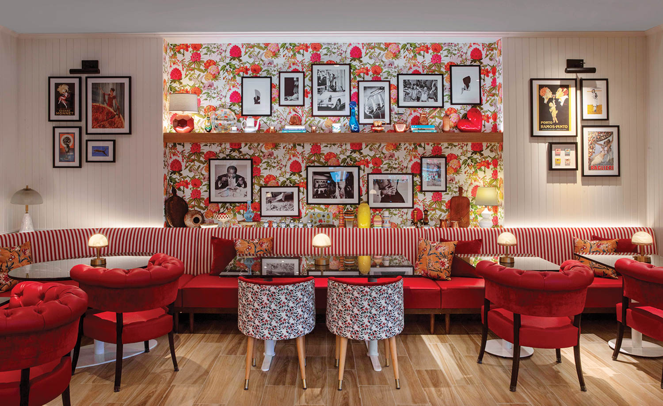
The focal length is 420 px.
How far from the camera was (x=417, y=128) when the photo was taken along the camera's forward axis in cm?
545

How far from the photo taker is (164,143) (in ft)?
17.7

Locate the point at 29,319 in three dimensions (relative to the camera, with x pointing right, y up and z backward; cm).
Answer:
(-147, -57, -207)

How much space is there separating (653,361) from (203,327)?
4.29 m

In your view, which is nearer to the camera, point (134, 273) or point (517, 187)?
point (134, 273)

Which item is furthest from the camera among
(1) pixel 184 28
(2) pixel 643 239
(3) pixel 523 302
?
(1) pixel 184 28

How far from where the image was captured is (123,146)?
17.7 feet

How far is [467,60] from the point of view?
5680 millimetres

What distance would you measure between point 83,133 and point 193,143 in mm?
1341

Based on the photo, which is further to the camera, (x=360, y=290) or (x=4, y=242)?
(x=4, y=242)

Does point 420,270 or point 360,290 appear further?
point 420,270

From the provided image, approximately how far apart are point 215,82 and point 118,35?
128cm

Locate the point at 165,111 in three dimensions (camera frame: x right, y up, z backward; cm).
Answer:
(-214, 118, -548)

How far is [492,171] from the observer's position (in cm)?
570

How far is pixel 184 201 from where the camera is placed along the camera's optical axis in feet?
18.5

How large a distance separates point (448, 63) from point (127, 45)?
416cm

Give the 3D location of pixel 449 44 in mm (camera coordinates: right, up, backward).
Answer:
(1569, 2097, -5641)

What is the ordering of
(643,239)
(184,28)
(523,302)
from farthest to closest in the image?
1. (184,28)
2. (643,239)
3. (523,302)

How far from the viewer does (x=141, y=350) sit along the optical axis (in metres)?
3.91

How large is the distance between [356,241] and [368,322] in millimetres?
2132

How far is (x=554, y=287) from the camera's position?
300 centimetres

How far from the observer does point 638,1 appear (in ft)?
14.1

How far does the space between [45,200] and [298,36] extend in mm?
3821
